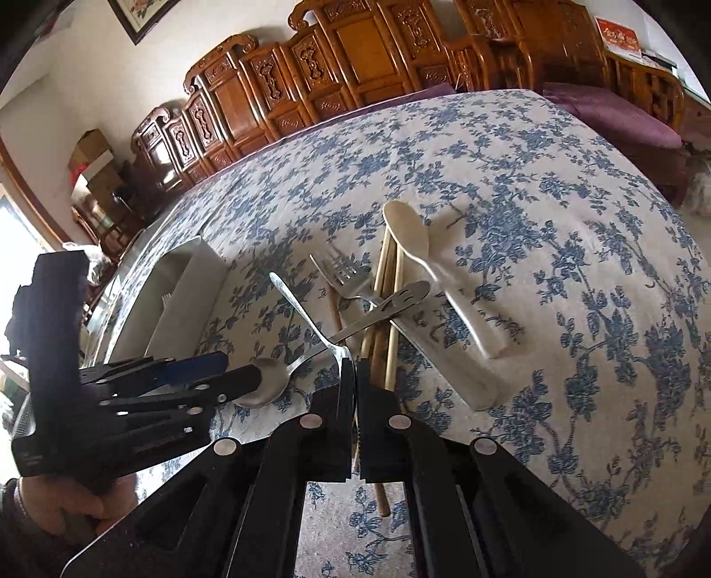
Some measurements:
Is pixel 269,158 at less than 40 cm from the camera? no
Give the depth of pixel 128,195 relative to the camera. 129.7 cm
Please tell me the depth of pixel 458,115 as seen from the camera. 36.0 cm
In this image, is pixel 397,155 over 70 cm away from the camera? no
